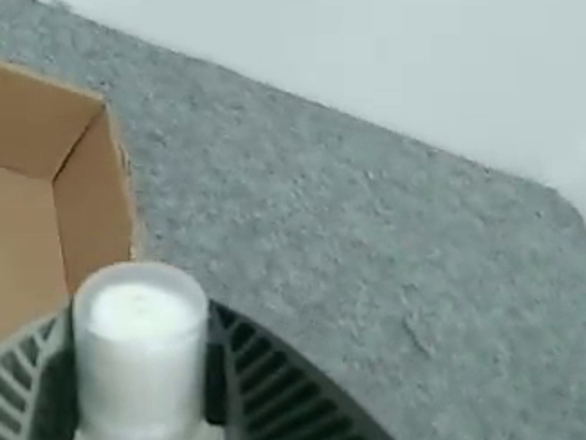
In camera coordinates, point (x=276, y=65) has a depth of 24.4 inches.
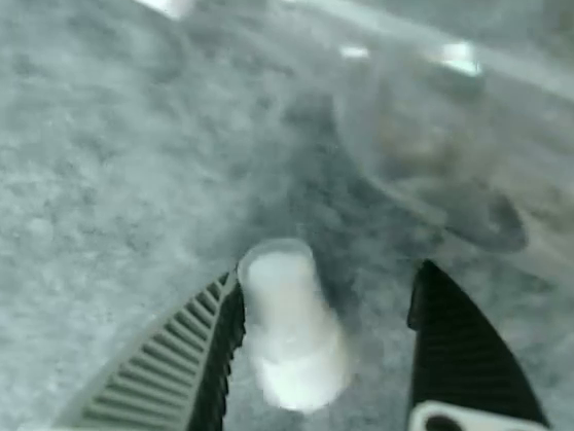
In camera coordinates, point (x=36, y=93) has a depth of 4.0 inches.
